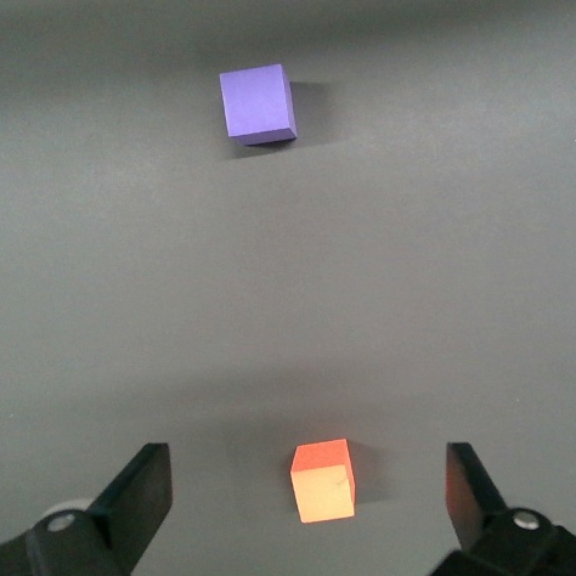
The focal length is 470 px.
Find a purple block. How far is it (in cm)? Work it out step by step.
Location: (255, 94)
Endpoints: (225, 110), (290, 100)
Apparent size = √((290 − 225)² + (110 − 100)²) = 66 px
Real size ≈ 6.4 cm
Depth = focal length × real size / apparent size = 470 × 6.4 / 66 = 45.6 cm
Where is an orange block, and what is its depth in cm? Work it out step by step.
Location: (322, 474)
Endpoints: (317, 442), (328, 519)
Apparent size = √((328 − 317)² + (519 − 442)²) = 78 px
Real size ≈ 8.4 cm
Depth = focal length × real size / apparent size = 470 × 8.4 / 78 = 50.6 cm
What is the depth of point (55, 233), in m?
0.541
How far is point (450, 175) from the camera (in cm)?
50.8
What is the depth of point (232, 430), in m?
0.568
